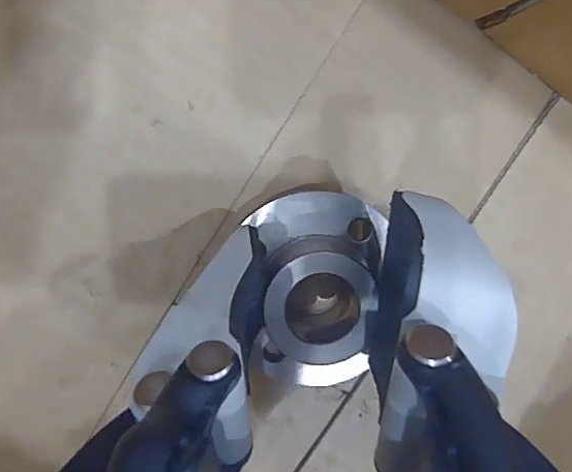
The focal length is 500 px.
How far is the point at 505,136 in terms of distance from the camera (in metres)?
0.142

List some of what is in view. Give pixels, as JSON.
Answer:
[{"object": "round metal flange", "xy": [315, 313]}]

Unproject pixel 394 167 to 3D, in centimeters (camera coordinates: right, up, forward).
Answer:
(3.0, 1.9, 14.1)

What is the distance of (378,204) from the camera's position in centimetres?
14.2

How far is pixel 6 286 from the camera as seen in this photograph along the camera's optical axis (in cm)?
13.6

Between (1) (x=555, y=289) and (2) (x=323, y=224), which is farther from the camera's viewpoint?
(1) (x=555, y=289)

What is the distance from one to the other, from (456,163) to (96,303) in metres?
0.109

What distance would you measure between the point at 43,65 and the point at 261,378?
10.2 centimetres

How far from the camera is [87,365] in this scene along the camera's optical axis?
0.142 meters

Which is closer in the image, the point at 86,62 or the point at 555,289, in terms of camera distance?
the point at 86,62

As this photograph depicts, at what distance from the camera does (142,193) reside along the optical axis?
5.34 inches

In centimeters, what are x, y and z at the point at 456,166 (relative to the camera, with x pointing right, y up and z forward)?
(4.9, 2.0, 14.3)

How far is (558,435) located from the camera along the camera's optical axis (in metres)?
0.161

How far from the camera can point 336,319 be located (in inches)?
4.83

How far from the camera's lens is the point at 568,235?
15.0cm

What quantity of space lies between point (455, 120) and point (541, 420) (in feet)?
0.344
